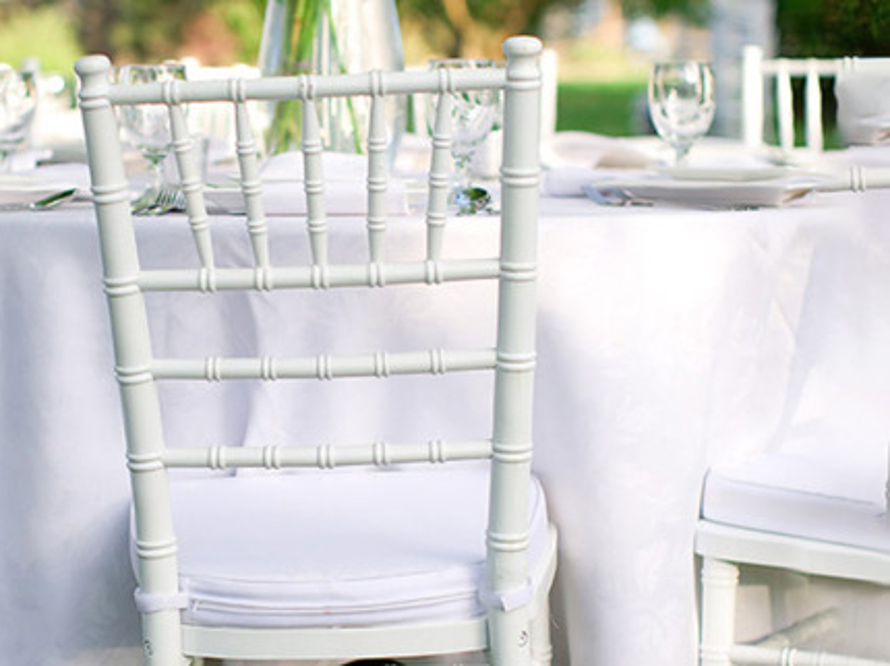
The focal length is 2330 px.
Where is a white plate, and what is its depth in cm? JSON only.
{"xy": [702, 191], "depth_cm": 237.6}
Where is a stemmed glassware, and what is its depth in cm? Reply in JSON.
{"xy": [466, 133], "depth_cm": 247.6}
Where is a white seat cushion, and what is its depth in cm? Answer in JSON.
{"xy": [338, 545], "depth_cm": 218.8}
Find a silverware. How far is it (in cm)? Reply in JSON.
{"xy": [11, 205], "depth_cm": 243.5}
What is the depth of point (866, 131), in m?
2.886
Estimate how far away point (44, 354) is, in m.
2.361
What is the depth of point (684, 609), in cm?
239.0
